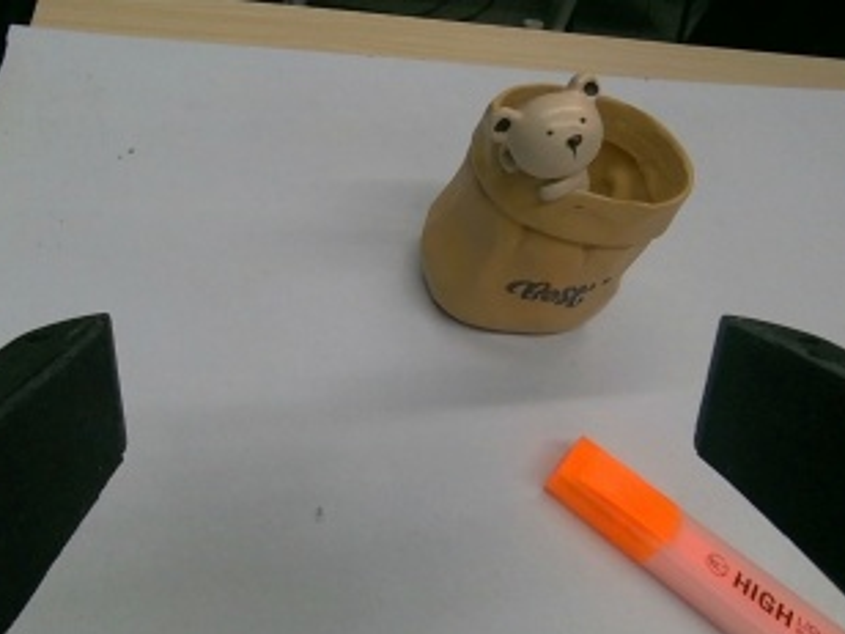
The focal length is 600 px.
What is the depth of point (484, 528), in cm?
20.1
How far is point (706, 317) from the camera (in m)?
0.283
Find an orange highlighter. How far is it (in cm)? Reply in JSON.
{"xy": [775, 624], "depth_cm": 18.4}
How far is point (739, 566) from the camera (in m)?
0.193
